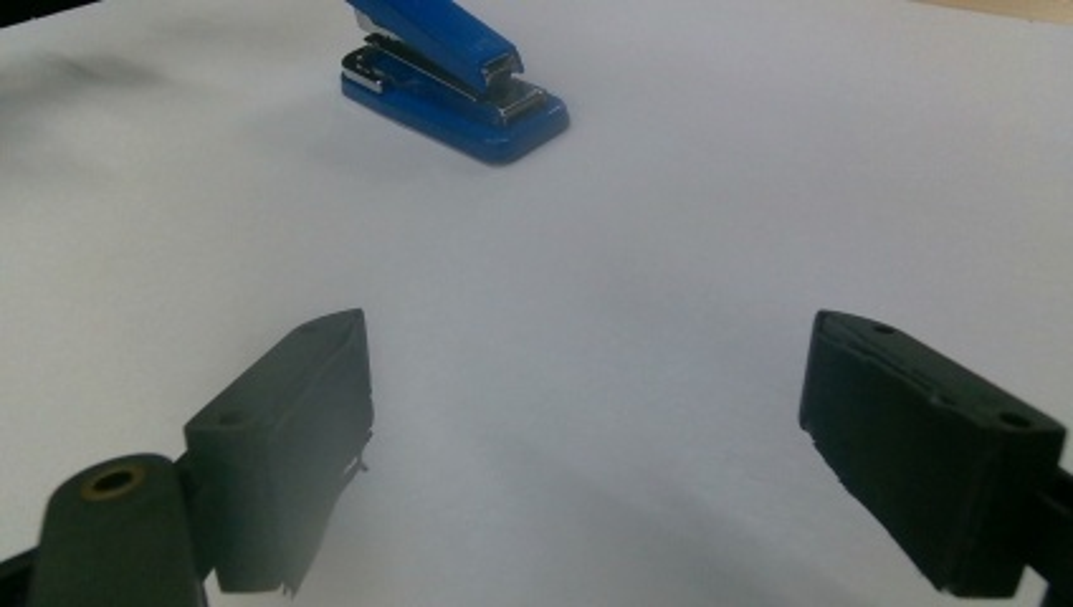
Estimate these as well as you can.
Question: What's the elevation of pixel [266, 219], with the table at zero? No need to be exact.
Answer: 0 millimeters

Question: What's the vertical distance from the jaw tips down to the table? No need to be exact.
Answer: 46 millimeters

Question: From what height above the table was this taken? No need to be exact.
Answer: 134 millimeters

